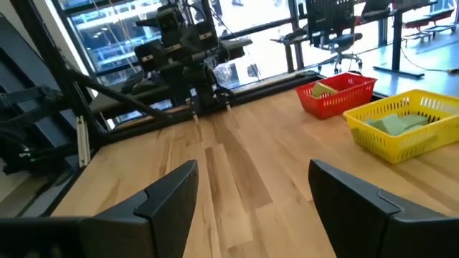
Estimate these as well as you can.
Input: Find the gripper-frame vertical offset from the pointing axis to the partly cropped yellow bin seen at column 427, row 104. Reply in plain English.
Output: Move 0.043 m down.
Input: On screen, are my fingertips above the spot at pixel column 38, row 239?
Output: Yes.
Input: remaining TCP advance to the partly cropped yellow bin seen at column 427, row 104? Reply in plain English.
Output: It's 0.297 m.
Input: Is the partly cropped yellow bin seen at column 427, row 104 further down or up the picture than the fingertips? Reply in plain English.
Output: In the picture, the partly cropped yellow bin seen at column 427, row 104 appears further up.
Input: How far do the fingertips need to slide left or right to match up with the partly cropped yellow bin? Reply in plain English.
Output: Looks like 0.327 m right.
